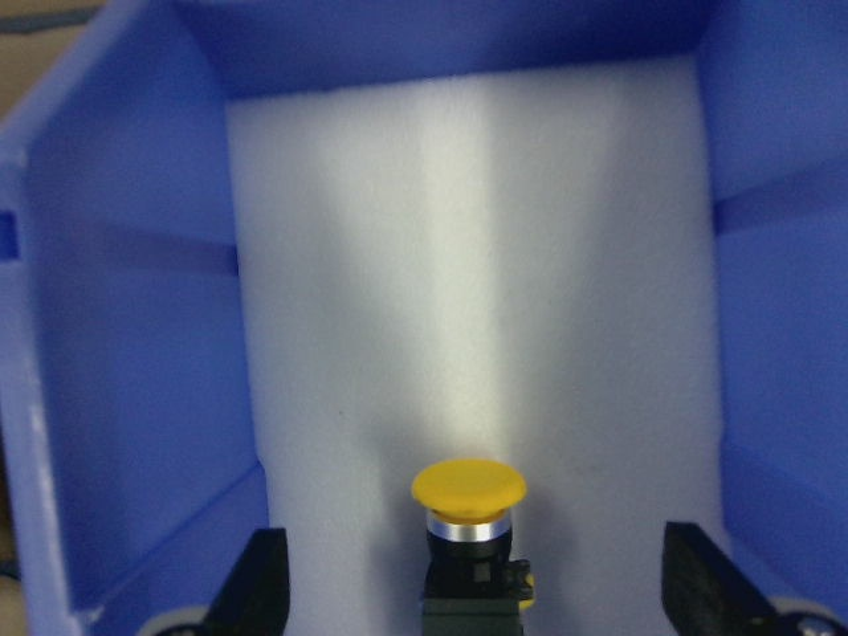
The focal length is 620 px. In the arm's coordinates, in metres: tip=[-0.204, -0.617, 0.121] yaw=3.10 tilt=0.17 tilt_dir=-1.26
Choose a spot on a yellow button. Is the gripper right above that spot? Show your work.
Yellow button: at (469, 490)
Where the gripper would land: (470, 478)
Error right in the picture ≈ 0.000 m
Error up in the picture ≈ -0.004 m
Picture right, in the arm's axes = (cos(yaw), sin(yaw)) = (cos(3.10), sin(3.10)) = (-0.999, 0.042)
Picture up, in the arm's axes = (-sin(yaw), cos(yaw)) = (-0.042, -0.999)
Move = error right * picture right + error up * picture up = 0.000 * (-0.999, 0.042) + (-0.004) * (-0.042, -0.999) = (0.000, 0.004) m
New position = tip + move = (-0.204, -0.617) + (0.000, 0.004) = (-0.204, -0.613) m
Distance to move = sqrt(0.000^2 + 0.004^2) = 0.004 m
Lined up (within 0.02 m)? 0.004 < 0.02, so yes
